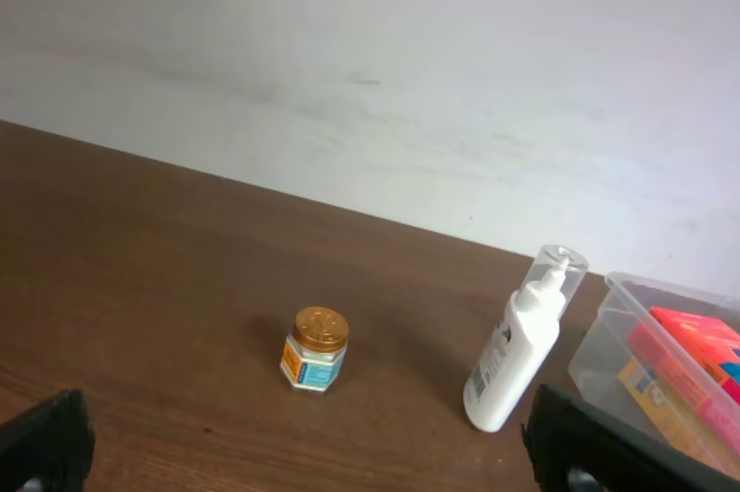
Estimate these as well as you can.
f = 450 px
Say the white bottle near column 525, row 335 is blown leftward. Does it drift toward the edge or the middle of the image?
the middle

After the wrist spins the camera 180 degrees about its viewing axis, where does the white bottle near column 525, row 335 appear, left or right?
left

